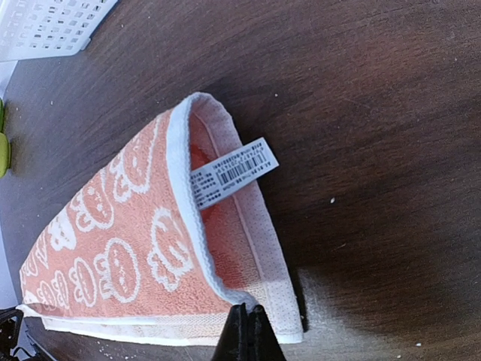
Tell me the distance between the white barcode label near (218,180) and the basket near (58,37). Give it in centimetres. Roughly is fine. Roughly 22 centimetres
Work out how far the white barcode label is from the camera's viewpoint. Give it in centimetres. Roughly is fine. Roughly 10 centimetres
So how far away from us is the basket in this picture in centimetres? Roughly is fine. Roughly 17 centimetres
